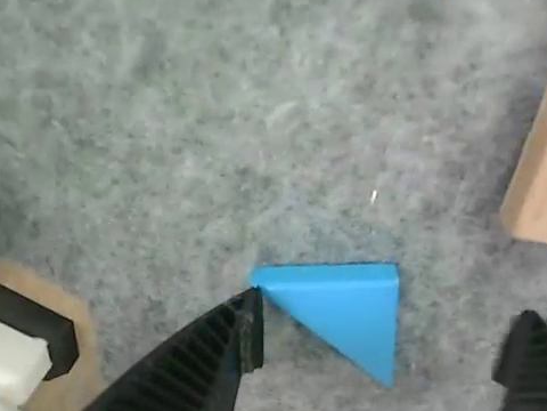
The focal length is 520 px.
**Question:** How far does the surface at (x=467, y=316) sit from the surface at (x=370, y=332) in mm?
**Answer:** 26 millimetres

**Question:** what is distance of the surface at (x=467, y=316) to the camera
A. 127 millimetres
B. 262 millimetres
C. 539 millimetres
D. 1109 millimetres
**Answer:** A

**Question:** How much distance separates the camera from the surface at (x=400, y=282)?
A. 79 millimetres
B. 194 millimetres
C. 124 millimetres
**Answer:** C

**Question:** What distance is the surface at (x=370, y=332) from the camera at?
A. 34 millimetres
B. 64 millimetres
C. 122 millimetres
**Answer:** C

